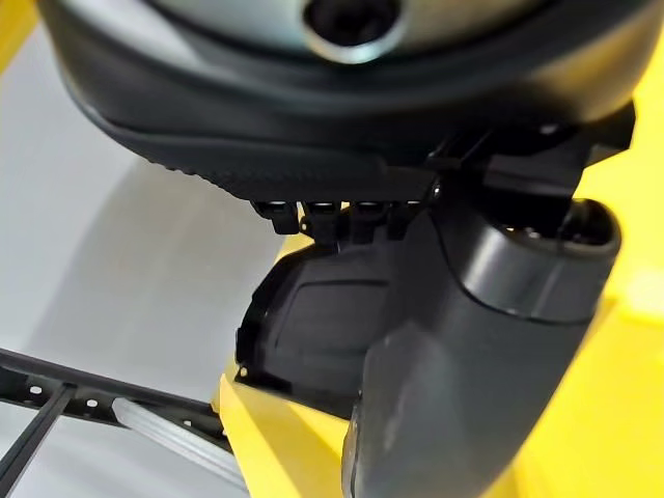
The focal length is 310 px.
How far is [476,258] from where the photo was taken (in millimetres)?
55

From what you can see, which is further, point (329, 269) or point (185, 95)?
point (329, 269)

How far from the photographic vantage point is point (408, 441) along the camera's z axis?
7.3cm

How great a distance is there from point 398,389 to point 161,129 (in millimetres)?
74

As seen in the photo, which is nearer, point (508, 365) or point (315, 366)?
point (508, 365)

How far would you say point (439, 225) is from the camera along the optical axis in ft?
0.208

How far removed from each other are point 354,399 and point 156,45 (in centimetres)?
13.3

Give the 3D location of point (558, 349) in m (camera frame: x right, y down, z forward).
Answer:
(0.040, 0.017, 0.059)

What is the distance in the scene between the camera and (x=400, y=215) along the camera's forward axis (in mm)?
115

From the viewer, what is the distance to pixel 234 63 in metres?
0.050

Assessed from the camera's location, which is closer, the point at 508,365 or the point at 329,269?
the point at 508,365

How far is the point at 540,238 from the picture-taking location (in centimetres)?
5.3

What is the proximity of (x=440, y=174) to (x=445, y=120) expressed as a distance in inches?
0.54

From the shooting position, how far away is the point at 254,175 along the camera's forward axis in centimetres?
7.3

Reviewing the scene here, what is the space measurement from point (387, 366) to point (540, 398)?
0.104 feet

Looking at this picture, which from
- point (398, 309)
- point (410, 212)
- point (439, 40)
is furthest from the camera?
point (410, 212)

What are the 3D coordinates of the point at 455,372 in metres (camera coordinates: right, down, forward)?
(0.022, 0.022, 0.062)

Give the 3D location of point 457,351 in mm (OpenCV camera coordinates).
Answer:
(21, 17, 61)

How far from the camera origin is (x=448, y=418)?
0.221ft

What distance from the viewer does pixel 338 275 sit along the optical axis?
5.22 inches

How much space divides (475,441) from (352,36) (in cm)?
8.2

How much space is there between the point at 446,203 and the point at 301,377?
0.126 metres

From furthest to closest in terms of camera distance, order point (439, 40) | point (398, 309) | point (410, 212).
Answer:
point (410, 212), point (398, 309), point (439, 40)
